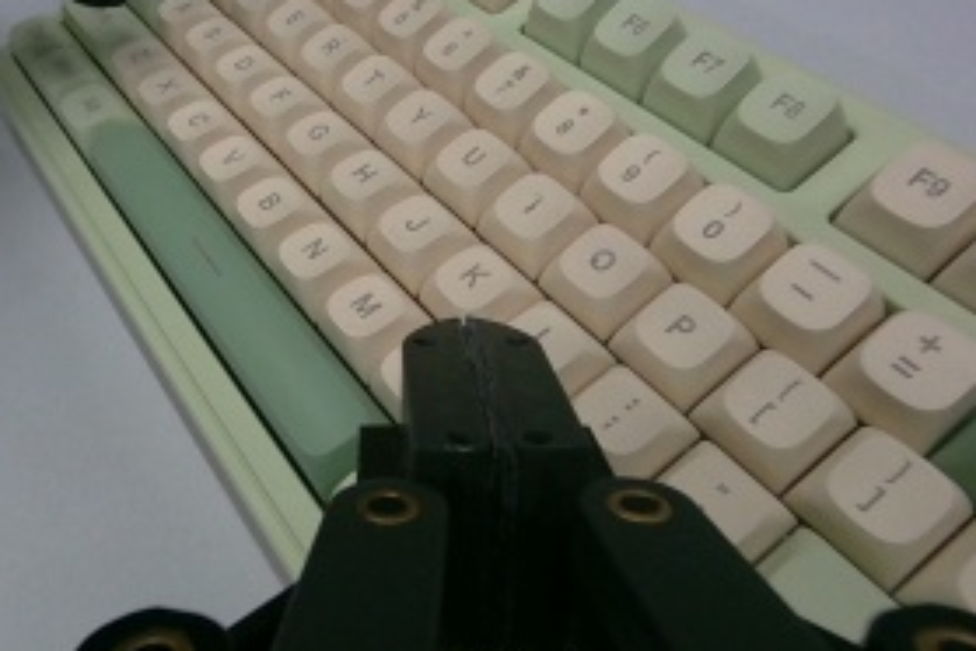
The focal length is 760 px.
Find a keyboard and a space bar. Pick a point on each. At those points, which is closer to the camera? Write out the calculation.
Keyboard: pixel (390, 127), depth ≈ 17.0 cm
Space bar: pixel (302, 390), depth ≈ 13.9 cm
Depths: 13.9 < 17.0
Closer to the camera: space bar
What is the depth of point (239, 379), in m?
0.151
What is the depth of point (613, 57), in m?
0.162
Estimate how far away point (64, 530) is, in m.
0.164
